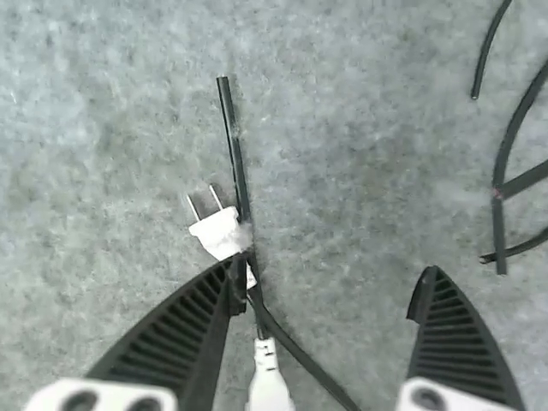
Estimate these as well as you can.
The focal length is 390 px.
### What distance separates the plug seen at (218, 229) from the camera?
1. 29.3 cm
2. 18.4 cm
2

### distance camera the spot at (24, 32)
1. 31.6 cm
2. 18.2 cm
2

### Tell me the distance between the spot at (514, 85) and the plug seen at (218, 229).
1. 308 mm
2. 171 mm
2

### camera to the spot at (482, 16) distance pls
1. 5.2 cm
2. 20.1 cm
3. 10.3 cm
2

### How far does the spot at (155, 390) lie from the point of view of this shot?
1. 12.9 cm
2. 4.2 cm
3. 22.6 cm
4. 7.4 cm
4

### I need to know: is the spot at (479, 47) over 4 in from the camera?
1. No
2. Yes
2

